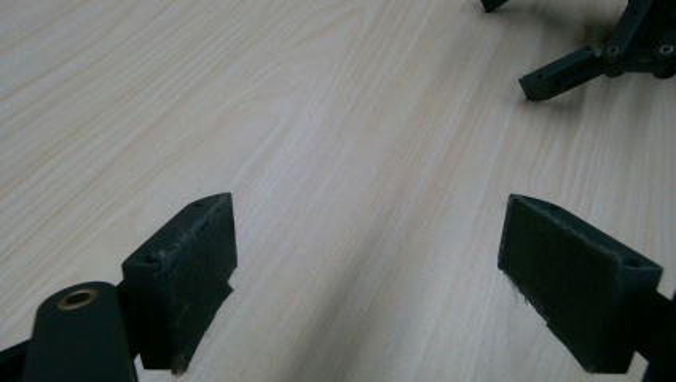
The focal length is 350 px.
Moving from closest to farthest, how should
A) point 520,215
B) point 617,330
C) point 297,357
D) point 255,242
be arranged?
1. point 617,330
2. point 520,215
3. point 297,357
4. point 255,242

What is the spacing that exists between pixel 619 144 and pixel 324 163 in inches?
7.69

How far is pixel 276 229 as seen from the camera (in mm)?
173

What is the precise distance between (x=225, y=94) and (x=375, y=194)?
0.365 feet

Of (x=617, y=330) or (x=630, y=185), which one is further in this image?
(x=630, y=185)

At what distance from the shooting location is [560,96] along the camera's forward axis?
242 millimetres

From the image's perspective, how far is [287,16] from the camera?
0.255 m

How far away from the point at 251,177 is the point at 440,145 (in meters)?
0.114

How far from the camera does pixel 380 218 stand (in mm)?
182

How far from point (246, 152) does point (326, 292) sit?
89mm

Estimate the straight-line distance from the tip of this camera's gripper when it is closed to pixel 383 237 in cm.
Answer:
6.8

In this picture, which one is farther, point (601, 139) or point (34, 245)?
point (601, 139)

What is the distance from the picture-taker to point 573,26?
283 millimetres

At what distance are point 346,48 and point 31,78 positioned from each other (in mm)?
197

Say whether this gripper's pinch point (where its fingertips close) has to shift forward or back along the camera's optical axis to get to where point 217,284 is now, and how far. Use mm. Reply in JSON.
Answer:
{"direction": "back", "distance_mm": 28}

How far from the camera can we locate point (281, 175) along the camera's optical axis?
188mm

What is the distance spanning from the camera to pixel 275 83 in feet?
0.724

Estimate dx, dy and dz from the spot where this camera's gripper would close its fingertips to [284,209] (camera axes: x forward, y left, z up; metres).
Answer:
(0.067, 0.037, -0.003)

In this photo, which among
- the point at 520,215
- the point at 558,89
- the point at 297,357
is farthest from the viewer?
the point at 558,89

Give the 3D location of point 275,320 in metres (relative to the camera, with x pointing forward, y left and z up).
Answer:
(0.153, 0.027, -0.058)

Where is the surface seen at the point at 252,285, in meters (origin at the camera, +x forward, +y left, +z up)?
(0.159, 0.039, -0.044)

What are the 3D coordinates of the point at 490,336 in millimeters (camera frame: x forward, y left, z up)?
(158, -71, -67)

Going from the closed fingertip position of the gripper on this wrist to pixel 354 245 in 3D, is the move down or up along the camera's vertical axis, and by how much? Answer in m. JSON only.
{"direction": "down", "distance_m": 0.021}

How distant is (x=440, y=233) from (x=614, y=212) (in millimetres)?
108

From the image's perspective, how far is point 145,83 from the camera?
21.1 cm

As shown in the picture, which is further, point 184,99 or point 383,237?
point 184,99

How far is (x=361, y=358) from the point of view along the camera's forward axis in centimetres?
14.8
